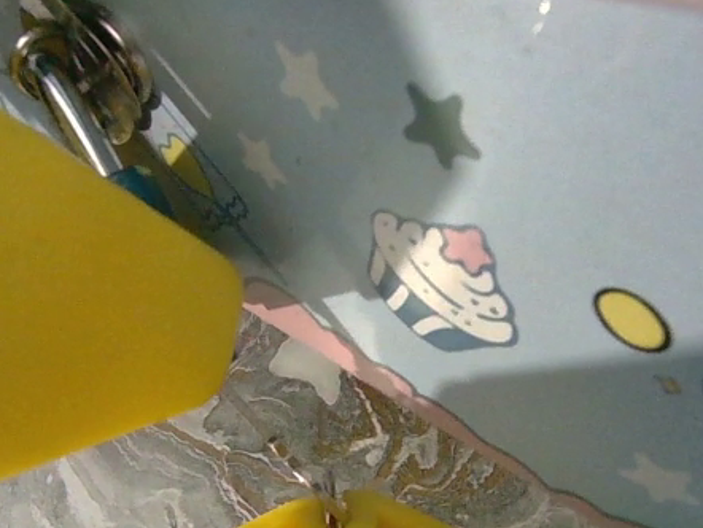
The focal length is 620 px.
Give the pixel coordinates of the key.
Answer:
[325,493]

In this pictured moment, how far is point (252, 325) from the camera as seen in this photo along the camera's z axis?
0.164m

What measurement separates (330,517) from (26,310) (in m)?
0.051

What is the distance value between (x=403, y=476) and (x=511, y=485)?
0.023m

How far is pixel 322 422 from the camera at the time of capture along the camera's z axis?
5.78 inches

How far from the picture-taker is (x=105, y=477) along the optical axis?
0.166 metres

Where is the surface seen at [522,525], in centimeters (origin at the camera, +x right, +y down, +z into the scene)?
(3.4, 5.2, 12.2)

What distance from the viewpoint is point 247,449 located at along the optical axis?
0.499 ft

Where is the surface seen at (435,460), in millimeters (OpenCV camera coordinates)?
(18, 42, 133)

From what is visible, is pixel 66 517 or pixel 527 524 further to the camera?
pixel 66 517

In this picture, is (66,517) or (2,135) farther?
(66,517)

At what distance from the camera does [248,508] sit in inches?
5.76

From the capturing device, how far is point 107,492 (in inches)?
6.47

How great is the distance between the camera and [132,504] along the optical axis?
0.525ft

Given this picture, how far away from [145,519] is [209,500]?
2.0 cm

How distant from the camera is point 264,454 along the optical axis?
0.150 meters

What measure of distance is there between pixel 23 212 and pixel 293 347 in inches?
4.48

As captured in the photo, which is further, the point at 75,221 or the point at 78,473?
the point at 78,473
